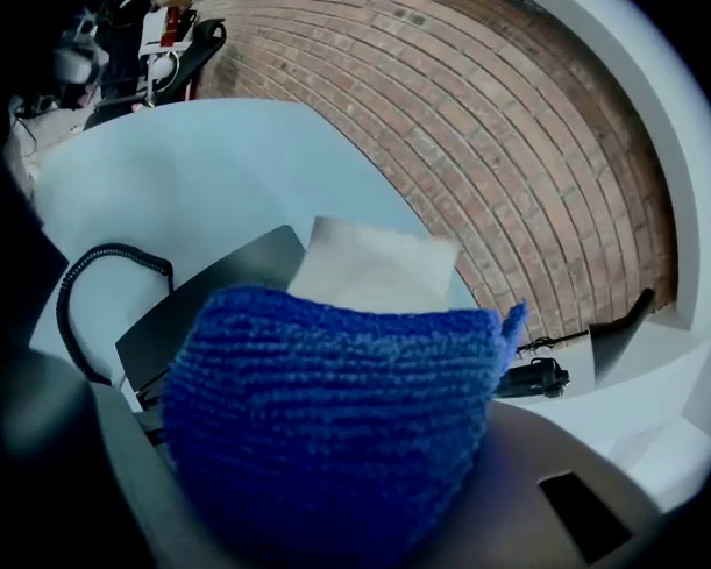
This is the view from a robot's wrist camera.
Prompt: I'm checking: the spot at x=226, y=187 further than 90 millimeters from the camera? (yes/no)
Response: yes

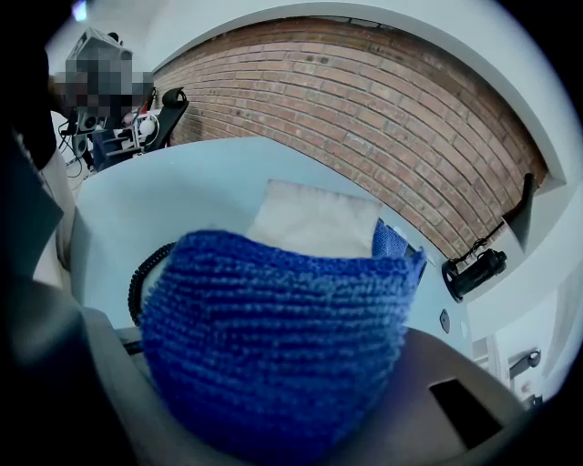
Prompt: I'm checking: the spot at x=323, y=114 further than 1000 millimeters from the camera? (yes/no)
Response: no

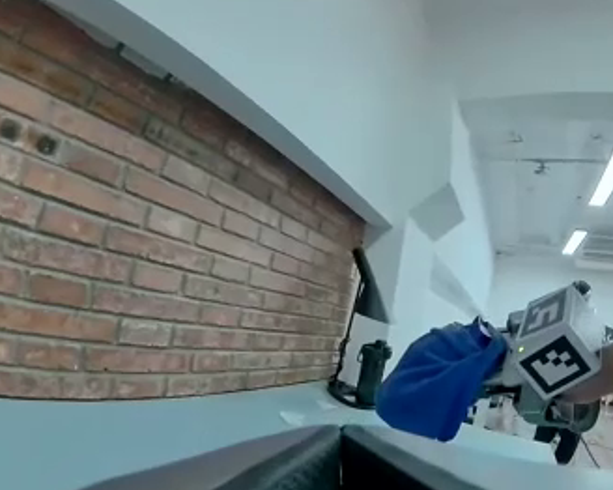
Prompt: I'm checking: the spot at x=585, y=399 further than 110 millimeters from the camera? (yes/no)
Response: yes

